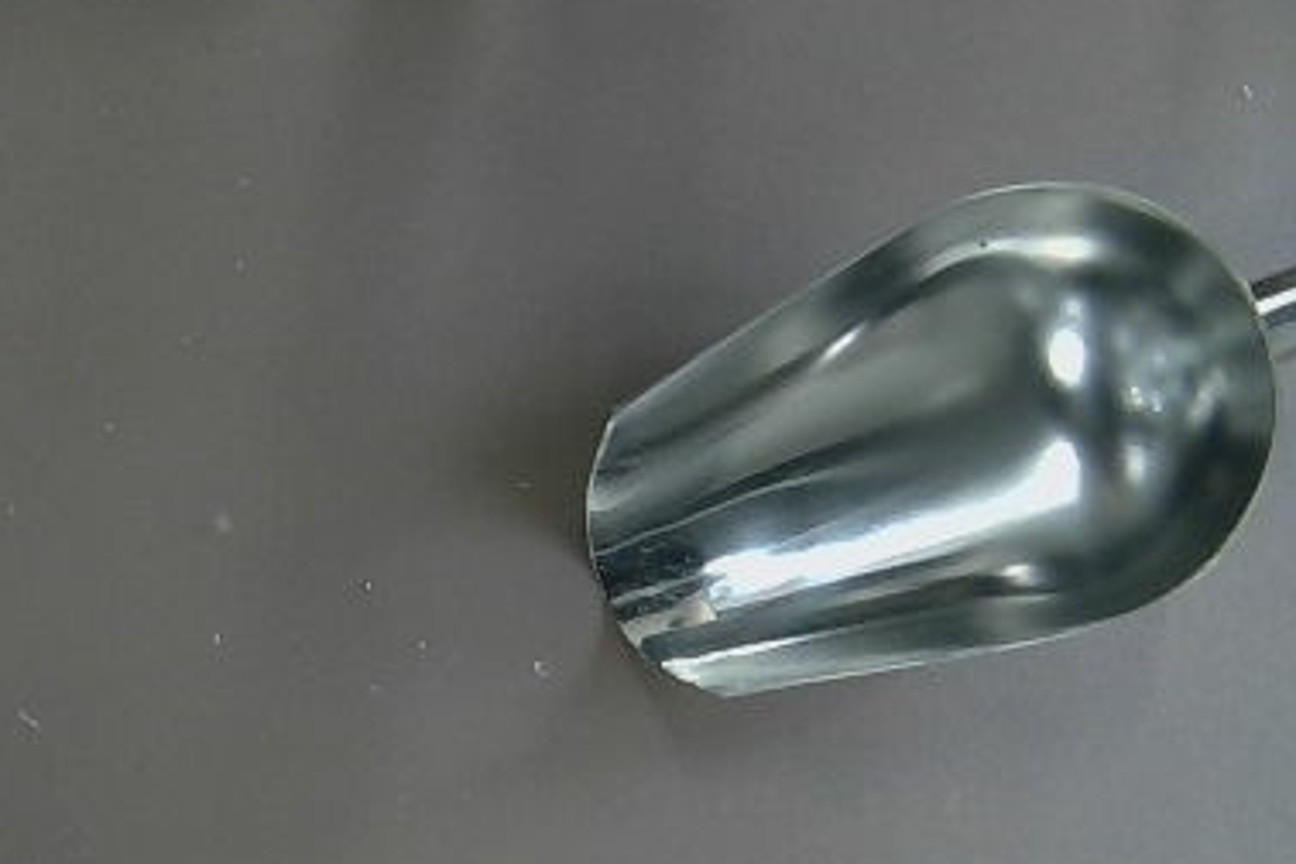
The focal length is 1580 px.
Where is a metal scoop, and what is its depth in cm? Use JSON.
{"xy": [948, 440], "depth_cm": 34.6}
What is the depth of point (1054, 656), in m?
0.370
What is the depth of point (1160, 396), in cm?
34.2
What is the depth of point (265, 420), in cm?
37.4
